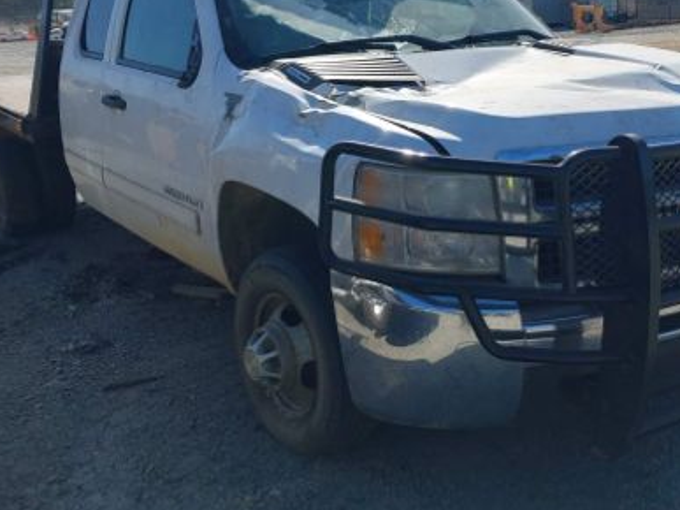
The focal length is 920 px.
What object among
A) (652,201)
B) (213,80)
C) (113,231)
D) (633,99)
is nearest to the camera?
(652,201)

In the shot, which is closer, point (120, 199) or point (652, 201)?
point (652, 201)

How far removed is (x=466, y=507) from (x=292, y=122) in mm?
1469

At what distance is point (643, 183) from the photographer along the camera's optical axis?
248cm

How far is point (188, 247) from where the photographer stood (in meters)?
4.33

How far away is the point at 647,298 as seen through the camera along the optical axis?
2534 mm

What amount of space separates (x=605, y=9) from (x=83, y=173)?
38520 mm

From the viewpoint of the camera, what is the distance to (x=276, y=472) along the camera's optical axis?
3.45 m

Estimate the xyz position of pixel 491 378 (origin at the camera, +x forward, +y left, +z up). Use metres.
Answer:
(2.75, -0.45, -0.37)

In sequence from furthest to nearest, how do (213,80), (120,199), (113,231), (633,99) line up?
(113,231) → (120,199) → (213,80) → (633,99)

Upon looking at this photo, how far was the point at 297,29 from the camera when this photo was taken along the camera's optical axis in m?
3.99

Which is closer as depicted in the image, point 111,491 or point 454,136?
point 454,136

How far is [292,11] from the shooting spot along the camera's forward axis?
4.08 metres

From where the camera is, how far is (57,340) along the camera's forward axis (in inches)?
196

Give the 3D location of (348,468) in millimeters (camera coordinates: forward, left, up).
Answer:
(3426, -34, -783)

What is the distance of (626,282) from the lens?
2589mm

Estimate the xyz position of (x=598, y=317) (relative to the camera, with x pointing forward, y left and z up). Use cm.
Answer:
(270, -76, -18)

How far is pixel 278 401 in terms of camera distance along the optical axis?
3.56 m

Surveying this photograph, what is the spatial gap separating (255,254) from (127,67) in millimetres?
1438

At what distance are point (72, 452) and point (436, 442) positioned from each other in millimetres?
1439

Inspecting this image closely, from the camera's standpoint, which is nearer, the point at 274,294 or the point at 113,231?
the point at 274,294

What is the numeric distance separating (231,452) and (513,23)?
97.2 inches

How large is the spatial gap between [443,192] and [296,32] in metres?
1.53
